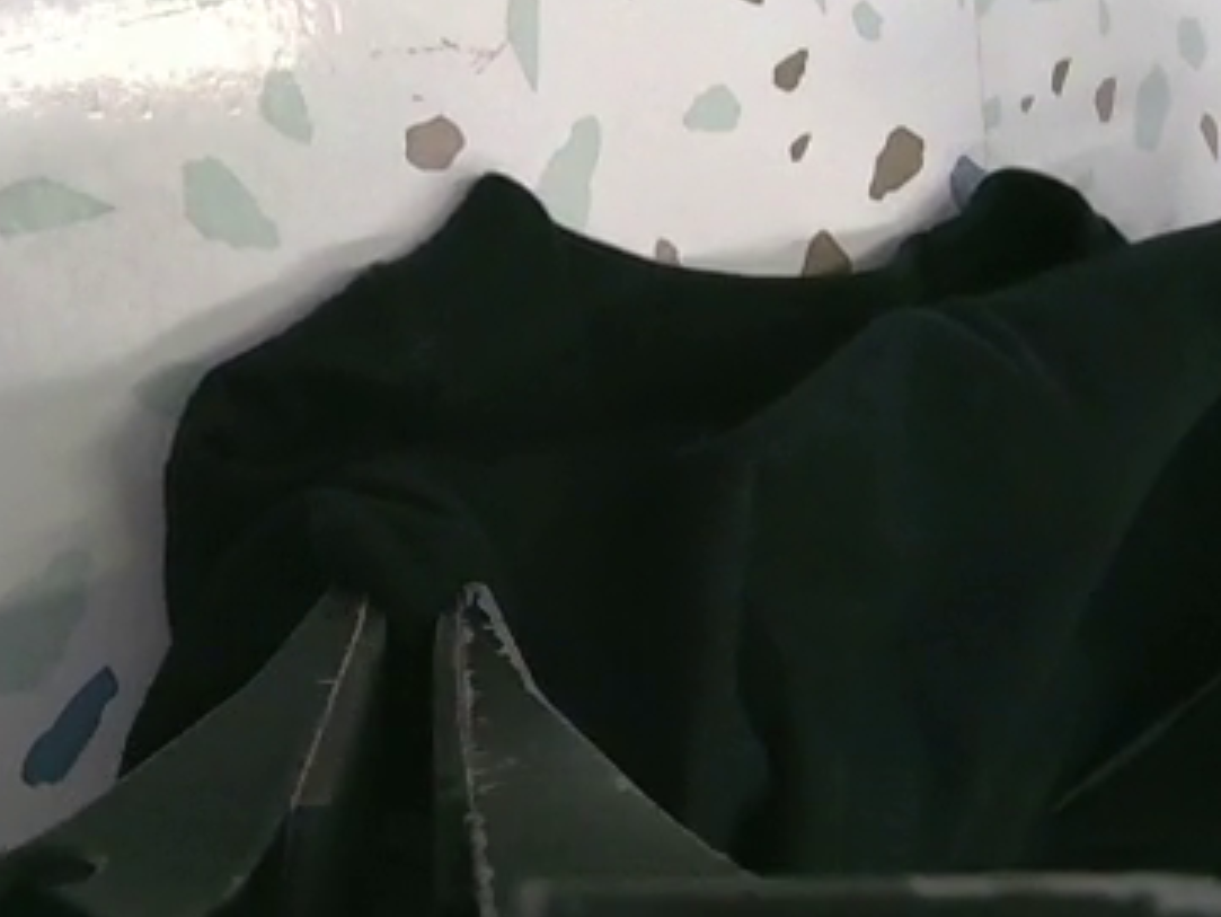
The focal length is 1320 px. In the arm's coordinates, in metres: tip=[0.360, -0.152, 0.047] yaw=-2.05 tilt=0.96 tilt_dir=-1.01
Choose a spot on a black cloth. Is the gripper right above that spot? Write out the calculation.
Black cloth: pixel (400, 529)
Going straight down, the gripper lands at: (263, 553)
Error right in the image ≈ 0.005 m
Error up in the image ≈ 0.007 m
Image right, in the arm's axes = (cos(yaw), sin(yaw)) = (cos(-2.05), sin(-2.05)) = (-0.461, -0.887)
Image up, in the arm's axes = (-sin(yaw), cos(yaw)) = (0.887, -0.461)
Move = error right × image right + error up × image up = 0.005 × (-0.461, -0.887) + 0.007 × (0.887, -0.461) = (0.004, -0.008) m
Goal = tip + move = (0.360, -0.152) + (0.004, -0.008) = (0.364, -0.160) m
Length of the move = √(0.004² + (-0.008)²) = 0.009 m
Lined up (within 0.02 m)? 0.009 < 0.02, so yes
